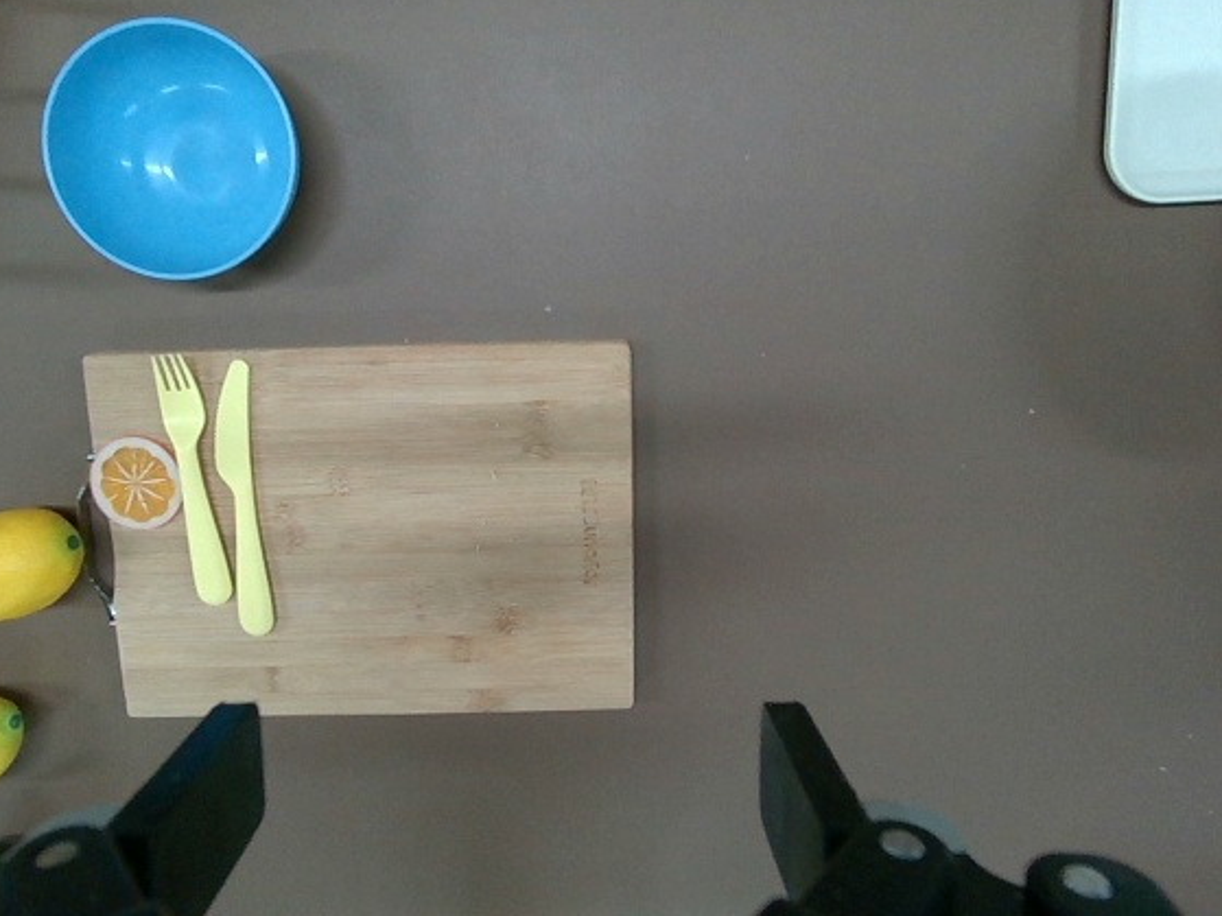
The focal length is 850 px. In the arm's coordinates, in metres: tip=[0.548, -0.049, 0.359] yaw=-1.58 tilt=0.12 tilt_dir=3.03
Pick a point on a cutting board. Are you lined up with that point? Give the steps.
Cutting board: pixel (407, 523)
Going straight down, the gripper lands at: (555, 384)
Offset right in the picture ≈ -0.093 m
Offset up in the picture ≈ -0.084 m
Picture right, in the arm's axes = (cos(yaw), sin(yaw)) = (cos(-1.58), sin(-1.58)) = (-0.009, -1.000)
Picture up, in the arm's axes = (-sin(yaw), cos(yaw)) = (1.000, -0.009)
Move = offset right * picture right + offset up * picture up = -0.093 * (-0.009, -1.000) + (-0.084) * (1.000, -0.009) = (-0.083, 0.094) m
Goal = tip + move = (0.548, -0.049) + (-0.083, 0.094) = (0.465, 0.045) m
Length of the move = sqrt((-0.083)^2 + 0.094^2) = 0.125 m
Lined up (within 0.02 m)? 0.125 >= 0.02, so no
